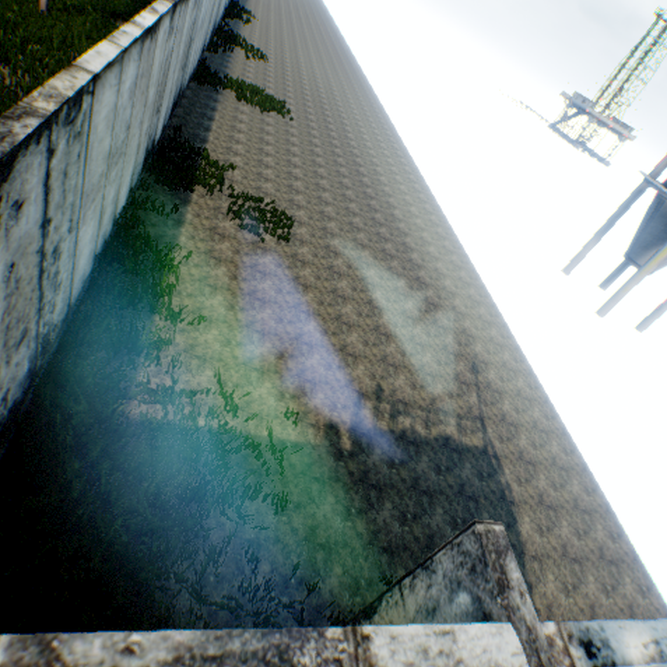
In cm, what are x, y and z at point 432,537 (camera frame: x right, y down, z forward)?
(159, 323, 699)

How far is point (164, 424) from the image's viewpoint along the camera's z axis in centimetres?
642

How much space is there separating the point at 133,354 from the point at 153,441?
154 centimetres

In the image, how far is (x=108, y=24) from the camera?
54.2 feet

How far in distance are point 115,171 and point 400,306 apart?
715 centimetres

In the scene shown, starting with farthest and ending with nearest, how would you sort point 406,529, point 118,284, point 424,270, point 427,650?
point 424,270 → point 118,284 → point 406,529 → point 427,650

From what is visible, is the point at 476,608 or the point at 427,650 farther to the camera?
the point at 476,608

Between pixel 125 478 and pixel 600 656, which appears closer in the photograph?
pixel 600 656

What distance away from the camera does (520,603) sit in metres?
2.28

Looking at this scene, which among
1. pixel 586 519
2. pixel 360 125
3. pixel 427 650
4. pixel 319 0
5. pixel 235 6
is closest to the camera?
pixel 427 650

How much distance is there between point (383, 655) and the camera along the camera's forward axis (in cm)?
184

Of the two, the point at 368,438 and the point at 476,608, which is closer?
the point at 476,608

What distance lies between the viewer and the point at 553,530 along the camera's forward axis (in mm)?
8181

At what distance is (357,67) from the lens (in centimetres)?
3712

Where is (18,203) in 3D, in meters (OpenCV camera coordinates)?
(-2.41, -1.01, 3.63)

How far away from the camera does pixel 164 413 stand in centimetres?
633

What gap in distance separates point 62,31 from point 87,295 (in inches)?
477

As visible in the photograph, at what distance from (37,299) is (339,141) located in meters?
17.5

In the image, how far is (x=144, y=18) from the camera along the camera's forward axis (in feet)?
22.4

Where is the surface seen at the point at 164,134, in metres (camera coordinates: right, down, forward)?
(-4.75, -5.64, 13.06)

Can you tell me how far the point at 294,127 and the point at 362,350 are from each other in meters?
12.7

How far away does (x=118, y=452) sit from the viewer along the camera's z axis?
19.2 feet

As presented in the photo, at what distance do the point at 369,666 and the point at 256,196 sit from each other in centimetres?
1236
